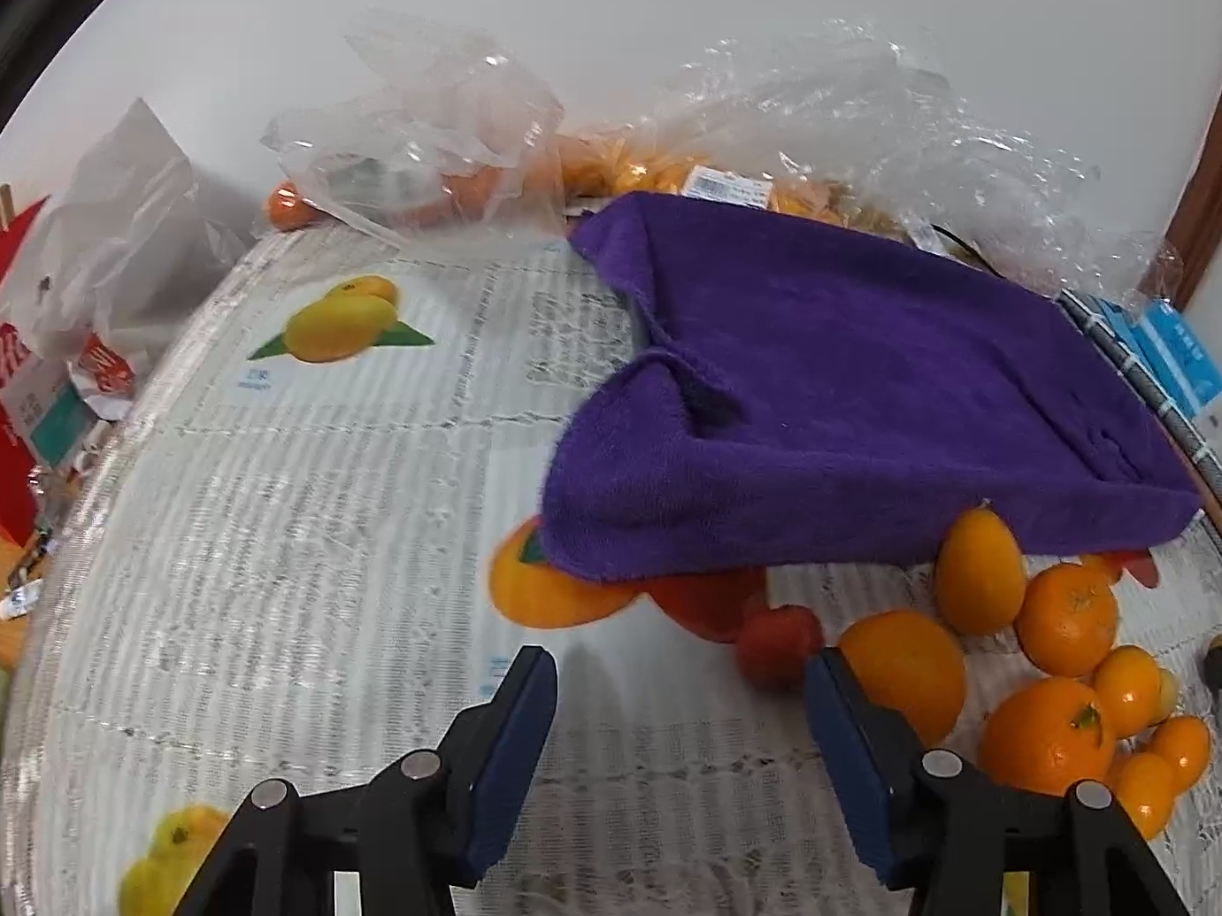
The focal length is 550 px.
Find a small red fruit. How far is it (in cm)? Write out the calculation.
Pixel: (779, 645)
Opposite edges: (752, 685), (800, 606)
Apparent span = sqrt((800 - 752)^2 + (685 - 606)^2) = 92 px
Real span: about 2.4 cm
Depth = focal length * real span / apparent span = 550 * 2.4 / 92 = 14.3 cm
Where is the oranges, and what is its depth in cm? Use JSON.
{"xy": [1047, 685], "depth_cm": 12.5}
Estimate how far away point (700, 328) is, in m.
0.236
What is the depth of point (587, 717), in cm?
12.8
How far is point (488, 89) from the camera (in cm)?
17.4
